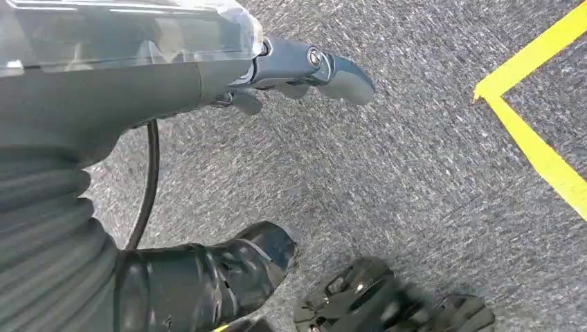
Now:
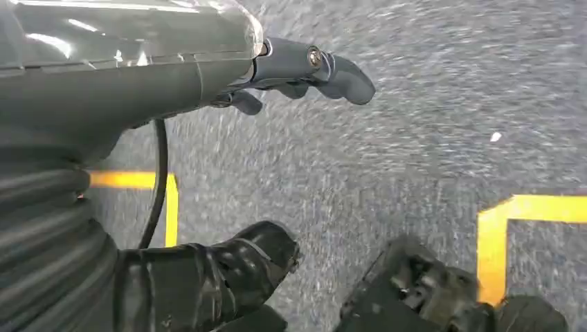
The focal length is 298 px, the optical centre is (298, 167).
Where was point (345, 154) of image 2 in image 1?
[330, 163]
